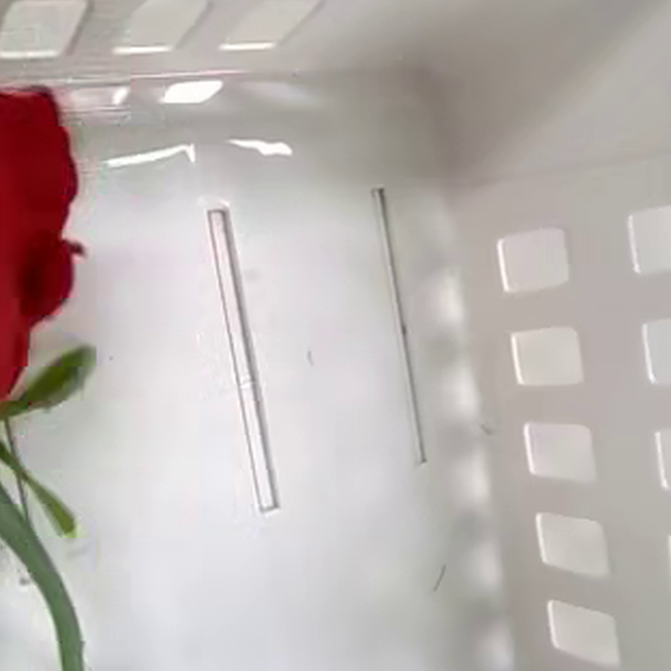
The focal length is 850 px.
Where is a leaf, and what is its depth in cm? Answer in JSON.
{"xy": [67, 374], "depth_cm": 18.4}
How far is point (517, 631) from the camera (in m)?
0.244
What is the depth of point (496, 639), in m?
0.243
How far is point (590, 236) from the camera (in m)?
0.199
